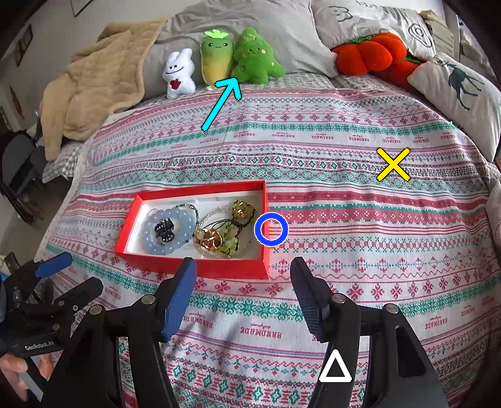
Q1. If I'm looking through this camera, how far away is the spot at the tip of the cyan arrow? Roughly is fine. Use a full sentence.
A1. The spot at the tip of the cyan arrow sits 51 cm from the camera.

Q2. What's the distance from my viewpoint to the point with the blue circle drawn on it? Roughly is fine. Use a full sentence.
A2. The point with the blue circle drawn on it has a depth from the camera of 24 cm.

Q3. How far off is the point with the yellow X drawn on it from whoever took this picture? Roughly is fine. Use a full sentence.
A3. The point with the yellow X drawn on it sits 24 cm from the camera.

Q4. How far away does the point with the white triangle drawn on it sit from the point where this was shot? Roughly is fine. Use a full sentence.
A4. The point with the white triangle drawn on it appears at a camera distance of 4 cm.

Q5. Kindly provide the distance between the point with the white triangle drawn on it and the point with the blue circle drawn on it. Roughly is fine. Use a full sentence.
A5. The distance of the point with the white triangle drawn on it from the point with the blue circle drawn on it is about 20 cm.

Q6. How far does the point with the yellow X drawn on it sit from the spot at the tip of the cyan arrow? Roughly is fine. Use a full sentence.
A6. The actual distance between the spot at the tip of the cyan arrow and the point with the yellow X drawn on it is close to 52 cm.

